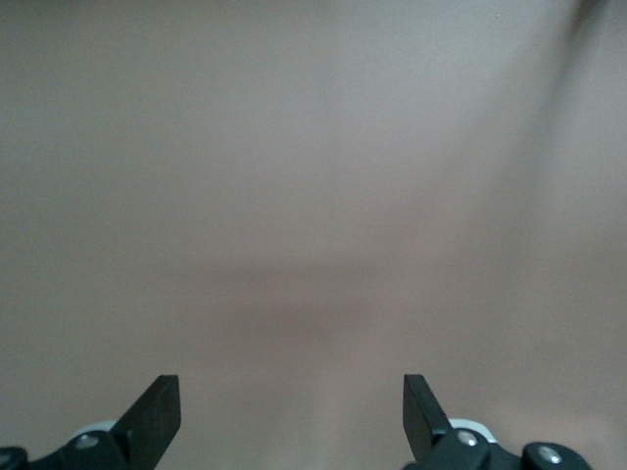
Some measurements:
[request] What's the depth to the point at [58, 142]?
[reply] 610 millimeters
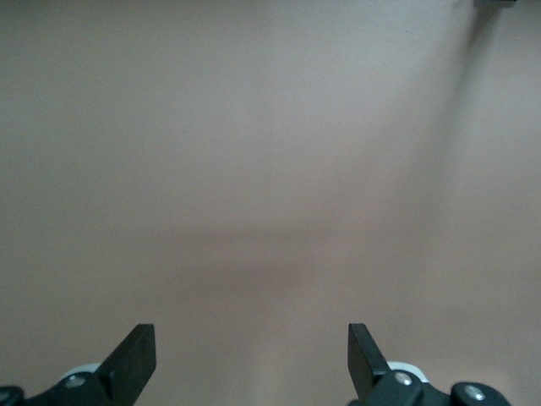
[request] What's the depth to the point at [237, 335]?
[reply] 665 millimeters
